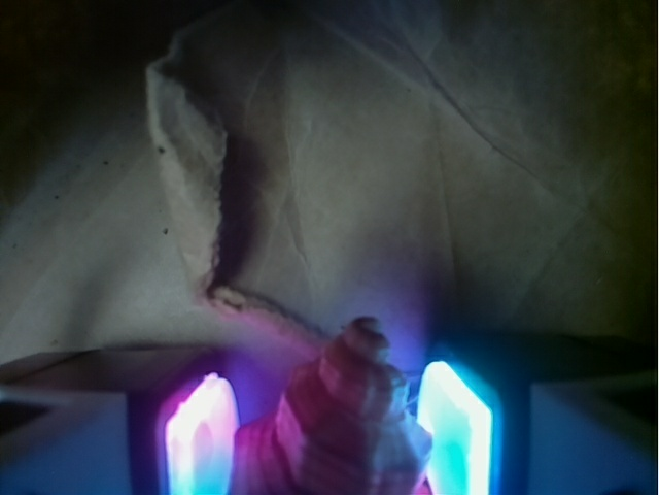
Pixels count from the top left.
Operator: What's the straight distance from the surface at (33, 281) over to the surface at (471, 230)? No need to be exact. Tell me briefly.
Robot: Estimated: 9 centimetres.
Operator: The surface at (636, 275) — depth? No need to be exact. Tell me briefly.
Robot: 6 centimetres, roughly.
Operator: I want to know how far the surface at (33, 281) is from the camera. No need to be exact. Tell me briefly.
Robot: That's 7 centimetres.
Operator: What's the 3D distance the surface at (395, 68) to the surface at (119, 254)? No need to be exact. Tell me briefly.
Robot: Best guess: 6 centimetres.
Operator: Find the real distance, not the image one, between the surface at (318, 322) and the surface at (636, 275). No need to be exact. Tell me briefly.
Robot: My estimate is 6 centimetres.
Operator: Is the surface at (119, 254) out past 10 centimetres from the camera? Answer yes or no.
Robot: no
